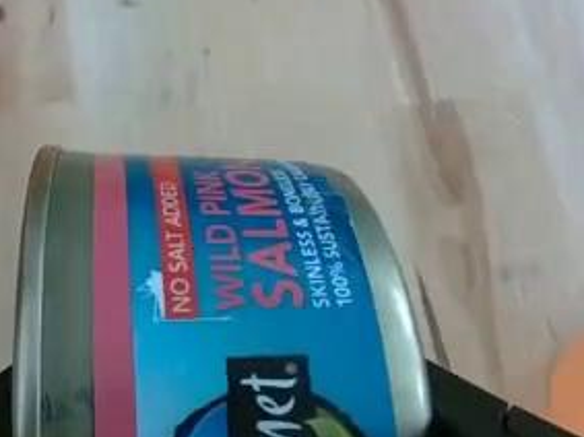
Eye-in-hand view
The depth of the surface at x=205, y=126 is 19.7 centimetres.
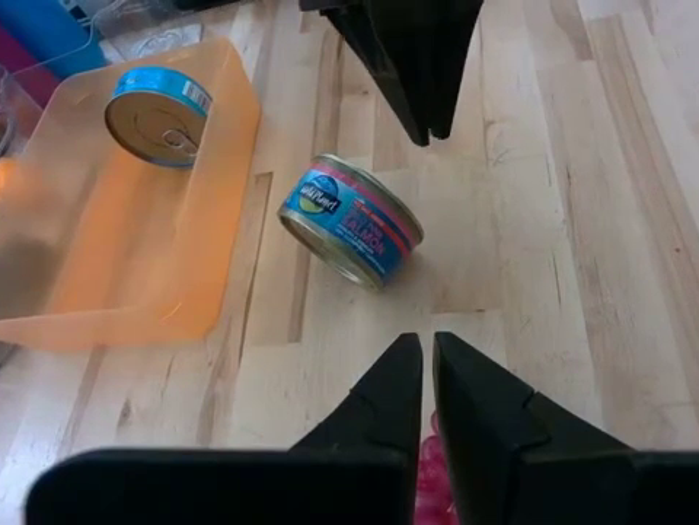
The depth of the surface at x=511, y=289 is 28.5 centimetres.
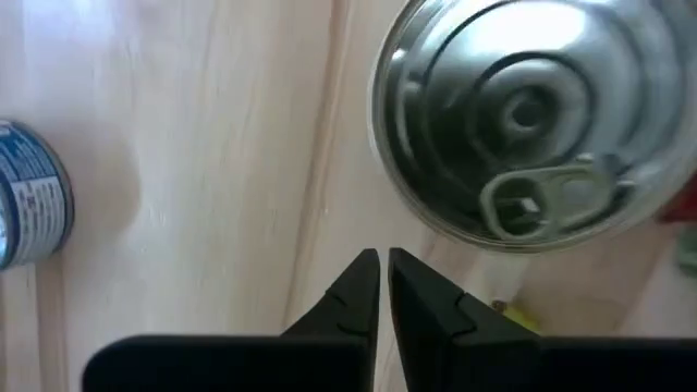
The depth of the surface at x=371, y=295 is 7.3 centimetres.
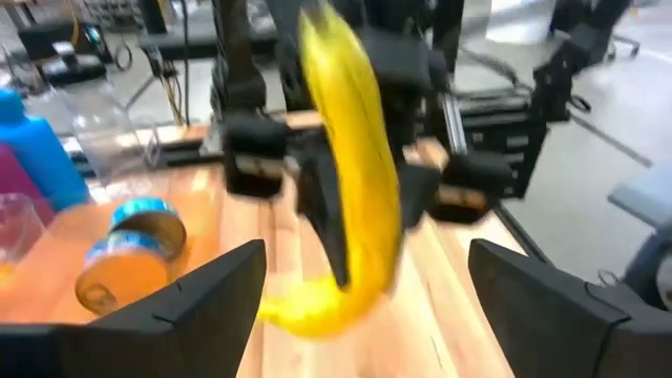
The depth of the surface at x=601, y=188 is 187.1 centimetres.
